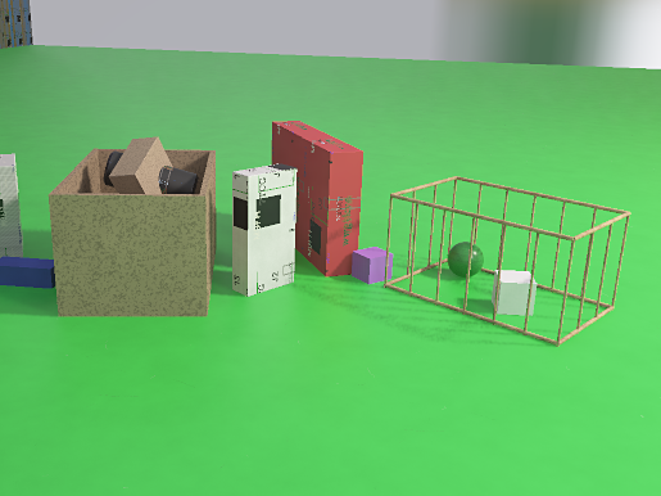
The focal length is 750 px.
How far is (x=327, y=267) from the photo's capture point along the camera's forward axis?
3.877 ft

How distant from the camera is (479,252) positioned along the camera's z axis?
1.188 meters

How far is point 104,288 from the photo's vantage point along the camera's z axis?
99.5 cm

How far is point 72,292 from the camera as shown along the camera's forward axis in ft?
3.256

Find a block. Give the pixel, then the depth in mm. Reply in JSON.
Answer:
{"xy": [23, 273], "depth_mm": 1090}

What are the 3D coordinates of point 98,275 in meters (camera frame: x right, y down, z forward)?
(-0.309, 0.037, 0.989)

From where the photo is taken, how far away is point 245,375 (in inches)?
34.27

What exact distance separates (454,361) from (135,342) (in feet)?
1.307

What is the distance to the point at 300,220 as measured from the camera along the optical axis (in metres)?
1.272

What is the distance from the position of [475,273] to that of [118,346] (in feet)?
1.849

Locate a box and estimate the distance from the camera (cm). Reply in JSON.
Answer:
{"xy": [263, 228], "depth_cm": 108.4}

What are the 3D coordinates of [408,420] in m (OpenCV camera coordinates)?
(0.082, 0.181, 0.795)

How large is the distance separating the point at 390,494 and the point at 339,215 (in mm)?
556

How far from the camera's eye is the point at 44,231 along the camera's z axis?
134.7cm

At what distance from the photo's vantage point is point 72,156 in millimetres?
1963

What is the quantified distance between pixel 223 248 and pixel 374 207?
1.343ft
